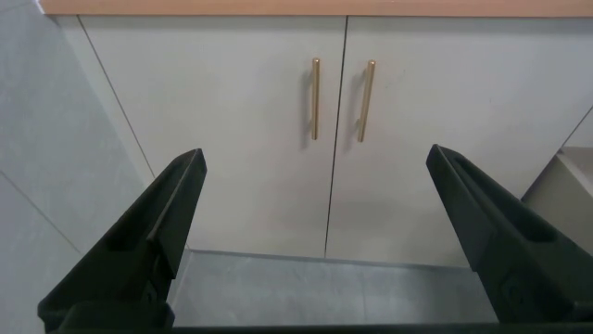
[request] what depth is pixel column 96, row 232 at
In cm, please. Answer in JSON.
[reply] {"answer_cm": 55.6}
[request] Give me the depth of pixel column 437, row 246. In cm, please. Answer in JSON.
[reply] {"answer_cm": 76.4}
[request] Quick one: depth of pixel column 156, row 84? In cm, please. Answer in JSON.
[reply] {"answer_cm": 50.3}
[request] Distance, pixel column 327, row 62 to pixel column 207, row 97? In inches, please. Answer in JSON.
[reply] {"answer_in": 8.4}
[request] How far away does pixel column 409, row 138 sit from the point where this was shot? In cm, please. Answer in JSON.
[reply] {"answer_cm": 53.4}
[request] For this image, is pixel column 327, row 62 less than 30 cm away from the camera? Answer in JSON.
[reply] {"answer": false}
